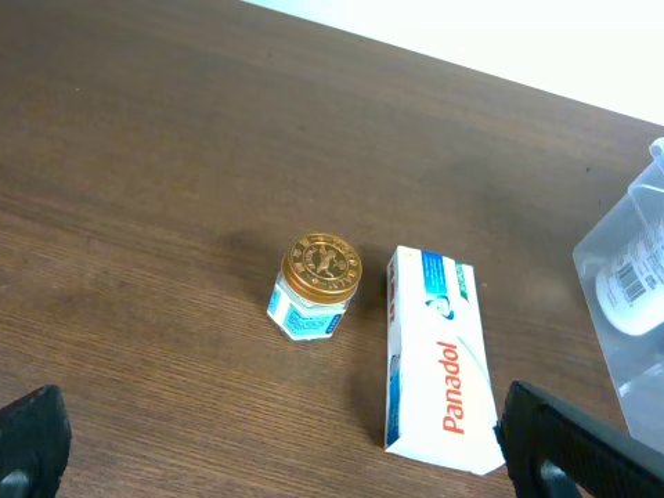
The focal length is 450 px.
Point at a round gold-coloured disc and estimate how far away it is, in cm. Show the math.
Location: (323, 262)
Opposite edges: (289, 251), (356, 285)
Size in the image = sqrt((356 - 289)^2 + (285 - 251)^2) = 75 px
Physical size ≈ 3.7 cm
Distance from the camera = focal length * physical size / size in the image = 450 * 3.7 / 75 = 22.2 cm
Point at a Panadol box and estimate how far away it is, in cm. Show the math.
Location: (440, 396)
Opposite edges: (389, 360), (484, 360)
Size in the image = 484 - 389 = 95 px
Physical size ≈ 5.0 cm
Distance from the camera = focal length * physical size / size in the image = 450 * 5.0 / 95 = 23.7 cm
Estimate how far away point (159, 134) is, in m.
0.347
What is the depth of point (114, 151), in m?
0.324
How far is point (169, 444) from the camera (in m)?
0.204
